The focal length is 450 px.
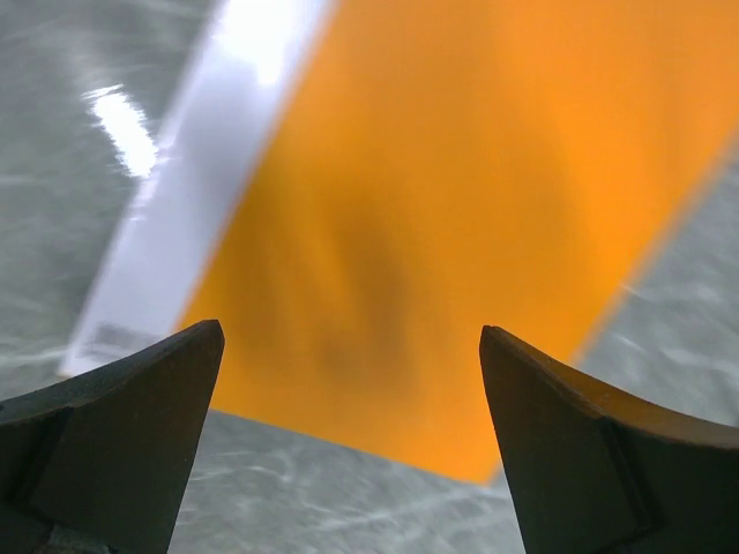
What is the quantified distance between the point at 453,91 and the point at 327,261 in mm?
96

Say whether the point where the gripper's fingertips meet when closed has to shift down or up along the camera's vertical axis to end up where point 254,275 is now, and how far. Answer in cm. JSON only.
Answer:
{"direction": "up", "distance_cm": 2.0}

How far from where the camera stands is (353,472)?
26.8cm

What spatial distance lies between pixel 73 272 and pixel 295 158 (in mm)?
108

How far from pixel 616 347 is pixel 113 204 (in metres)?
0.285

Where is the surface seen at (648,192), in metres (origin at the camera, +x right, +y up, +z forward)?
(0.152, 0.048, 0.243)

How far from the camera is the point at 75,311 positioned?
200 millimetres

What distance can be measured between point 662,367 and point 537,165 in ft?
0.569

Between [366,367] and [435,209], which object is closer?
[435,209]

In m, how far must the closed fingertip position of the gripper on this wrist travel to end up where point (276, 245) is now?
0.077

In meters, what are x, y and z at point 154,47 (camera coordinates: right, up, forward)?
(-0.082, 0.089, 0.172)

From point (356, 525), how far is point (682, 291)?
0.249m

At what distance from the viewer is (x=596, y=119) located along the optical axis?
0.220m

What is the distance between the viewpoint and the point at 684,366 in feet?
0.975

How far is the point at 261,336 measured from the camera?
223 mm

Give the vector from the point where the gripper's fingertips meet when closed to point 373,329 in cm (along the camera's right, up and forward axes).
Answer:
(0.9, -0.8, 8.6)

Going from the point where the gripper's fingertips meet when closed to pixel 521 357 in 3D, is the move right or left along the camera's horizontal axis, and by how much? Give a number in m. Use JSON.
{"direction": "right", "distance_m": 0.044}

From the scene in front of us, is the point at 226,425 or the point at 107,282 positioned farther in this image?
the point at 226,425

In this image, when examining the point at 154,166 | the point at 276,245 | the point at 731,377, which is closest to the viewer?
the point at 154,166

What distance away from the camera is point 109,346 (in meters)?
0.206

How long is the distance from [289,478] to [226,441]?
0.045m

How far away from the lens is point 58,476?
0.073m

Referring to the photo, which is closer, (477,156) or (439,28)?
(439,28)

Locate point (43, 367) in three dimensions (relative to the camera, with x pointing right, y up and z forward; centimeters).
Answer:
(-15.0, -4.1, 20.7)

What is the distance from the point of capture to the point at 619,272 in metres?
0.258

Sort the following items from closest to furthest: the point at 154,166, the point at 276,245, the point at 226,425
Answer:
the point at 154,166 → the point at 276,245 → the point at 226,425

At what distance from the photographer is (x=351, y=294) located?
0.739 ft
